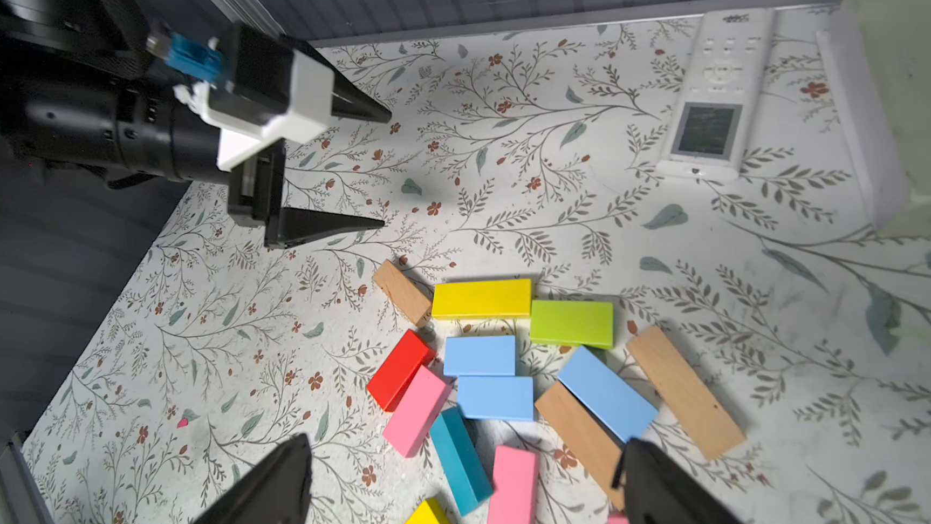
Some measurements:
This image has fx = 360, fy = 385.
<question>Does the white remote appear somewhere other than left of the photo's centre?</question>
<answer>Yes.</answer>
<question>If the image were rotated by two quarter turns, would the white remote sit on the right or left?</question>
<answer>Left.</answer>
